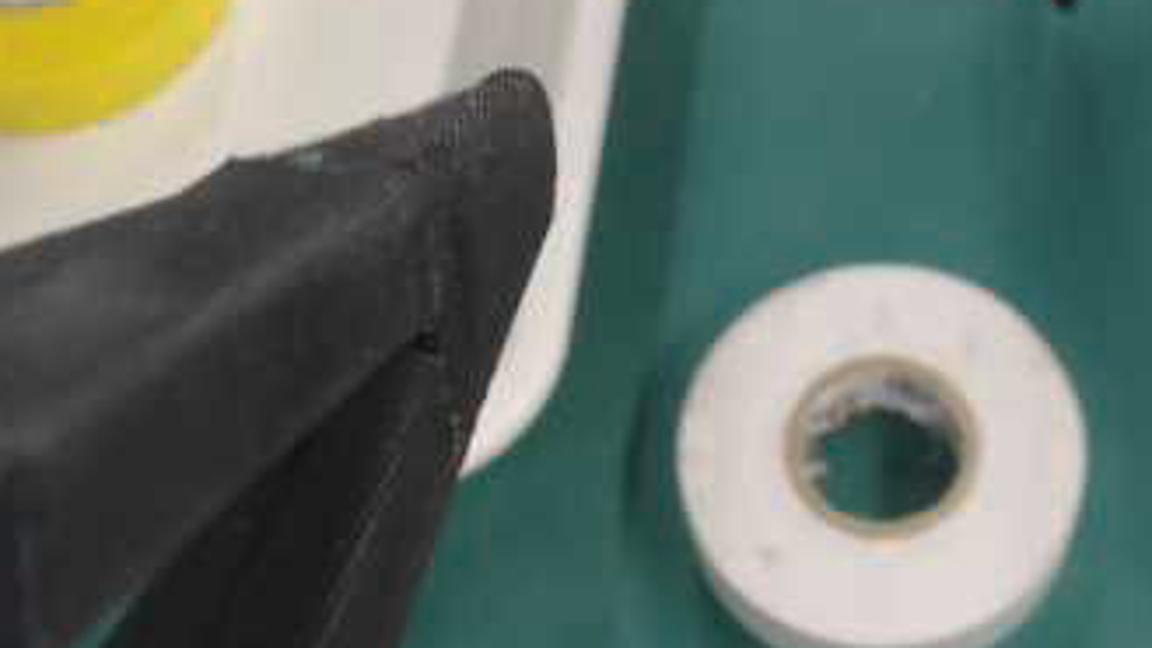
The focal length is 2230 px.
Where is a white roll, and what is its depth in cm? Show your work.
Pixel: (856, 597)
Opposite edges: (677, 472), (1083, 472)
Size in the image = 1083 − 677 = 406 px
Actual size ≈ 7.5 cm
Distance = focal length × actual size ÷ size in the image = 2230 × 7.5 ÷ 406 = 41.2 cm
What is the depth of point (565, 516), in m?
0.42
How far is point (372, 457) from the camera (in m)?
0.14
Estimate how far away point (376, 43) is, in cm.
47.7
